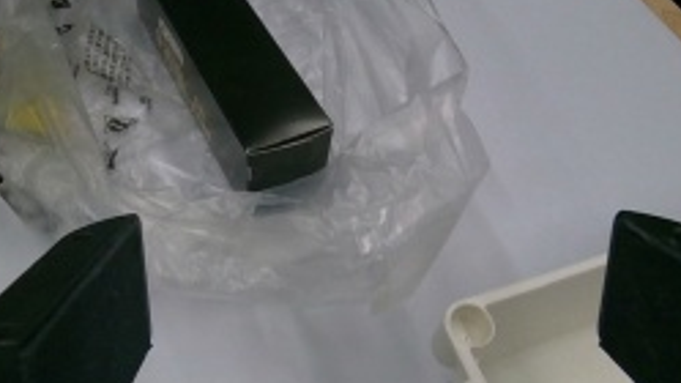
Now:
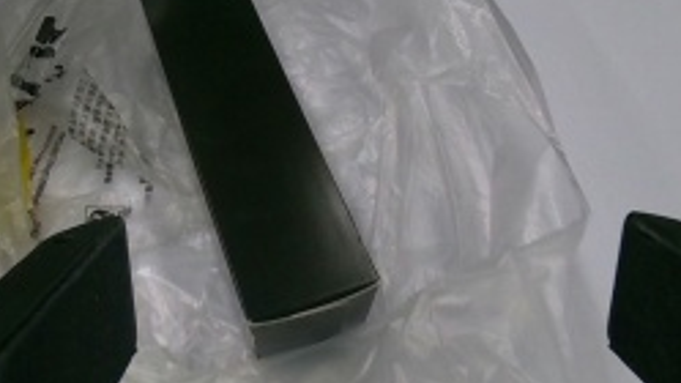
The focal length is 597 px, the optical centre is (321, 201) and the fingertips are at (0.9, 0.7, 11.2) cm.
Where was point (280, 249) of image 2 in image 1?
[263, 110]
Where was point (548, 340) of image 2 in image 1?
[447, 144]
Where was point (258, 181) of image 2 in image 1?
[242, 71]
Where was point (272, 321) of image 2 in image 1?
[263, 150]
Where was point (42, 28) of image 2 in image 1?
out of view
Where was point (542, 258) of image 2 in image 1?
[440, 94]
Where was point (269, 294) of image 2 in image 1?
[259, 135]
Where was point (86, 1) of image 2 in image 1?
out of view
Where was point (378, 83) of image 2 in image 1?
[317, 19]
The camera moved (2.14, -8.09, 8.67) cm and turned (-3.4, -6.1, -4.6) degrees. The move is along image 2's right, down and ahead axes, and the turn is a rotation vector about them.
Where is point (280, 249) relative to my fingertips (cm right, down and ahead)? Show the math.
Match in image 1: (263, 110)
Lens distortion: small
With the camera's turn undone = (263, 110) rotated by (3.4, 6.1, 4.6) degrees = (335, 72)
Shift in y = 72 - 249 = -177 px
Pixels from centre = 72 - 201 = -129 px
Depth = (focal length · move down - pixels from centre · move ahead) / shift = (597 · (-8.09) - (-129) · 8.67) / (-177) = (-4829.73 - (-1118.43)) / (-177) = -3711.3 / (-177) = 21.0 cm
Right of the camera = (x - centre x) · depth / focal length = (280 - 321) · 21.0 / 597 = -1.4 cm
Down from the camera = (y - centre y) · depth / focal length = (249 - 201) · 21.0 / 597 = 1.7 cm
From the fingertips = (right, down, depth) - fingertips = (-1.4, 1.7, 21.0) - (0.9, 0.7, 11.2) = (-2.3, 1.0, 9.8) cm
Between the fingers? no
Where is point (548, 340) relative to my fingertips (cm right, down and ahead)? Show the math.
Match in image 1: (447, 144)
Lens distortion: small
With the camera's turn undone = (447, 144) rotated by (3.4, 6.1, 4.6) degrees = (522, 119)
Shift in y = 119 - 340 = -221 px
Pixels from centre = 119 - 201 = -82 px
Depth = (focal length · move down - pixels from centre · move ahead) / shift = (597 · (-8.09) - (-82) · 8.67) / (-221) = (-4829.73 - (-710.94)) / (-221) = -4118.79 / (-221) = 18.6 cm
Right of the camera = (x - centre x) · depth / focal length = (548 - 321) · 18.6 / 597 = 7.1 cm
Down from the camera = (y - centre y) · depth / focal length = (340 - 201) · 18.6 / 597 = 4.3 cm
From the fingertips = (right, down, depth) - fingertips = (7.1, 4.3, 18.6) - (0.9, 0.7, 11.2) = (6.2, 3.6, 7.4) cm
Between the fingers? no
